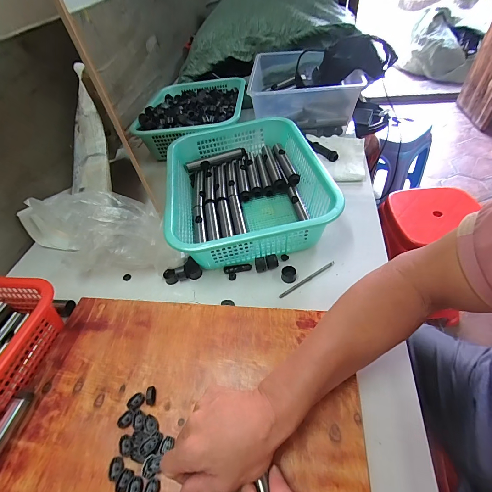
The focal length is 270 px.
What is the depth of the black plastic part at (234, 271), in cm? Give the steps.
Opposite edges: (223, 271), (251, 267)
Actual size ≈ 5.2 cm
Apparent size = √((251 − 223)² + (271 − 267)²) = 28 px
Depth = focal length × actual size ÷ apparent size = 270 × 5.2 ÷ 28 = 50.1 cm
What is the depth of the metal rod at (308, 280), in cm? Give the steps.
Opposite edges: (278, 297), (334, 262)
Actual size ≈ 11.2 cm
Apparent size = √((334 − 278)² + (297 − 262)²) = 66 px
Depth = focal length × actual size ÷ apparent size = 270 × 11.2 ÷ 66 = 45.8 cm
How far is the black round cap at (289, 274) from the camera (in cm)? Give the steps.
Opposite edges: (289, 265), (289, 283)
Actual size ≈ 3.1 cm
Apparent size = 283 − 265 = 18 px
Depth = focal length × actual size ÷ apparent size = 270 × 3.1 ÷ 18 = 46.5 cm
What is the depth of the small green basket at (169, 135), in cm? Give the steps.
Opposite edges: (138, 138), (245, 80)
Actual size ≈ 37.3 cm
Apparent size = √((245 − 138)² + (138 − 80)²) = 122 px
Depth = focal length × actual size ÷ apparent size = 270 × 37.3 ÷ 122 = 82.5 cm
